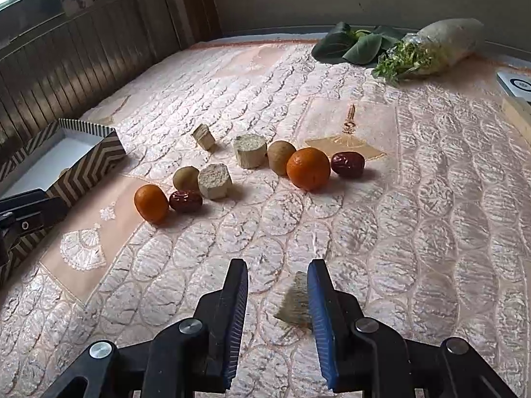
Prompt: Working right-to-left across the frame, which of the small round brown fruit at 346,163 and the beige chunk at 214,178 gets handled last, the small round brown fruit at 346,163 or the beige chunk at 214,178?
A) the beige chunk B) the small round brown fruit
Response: A) the beige chunk

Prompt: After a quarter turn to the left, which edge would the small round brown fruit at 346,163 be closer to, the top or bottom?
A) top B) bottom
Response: A) top

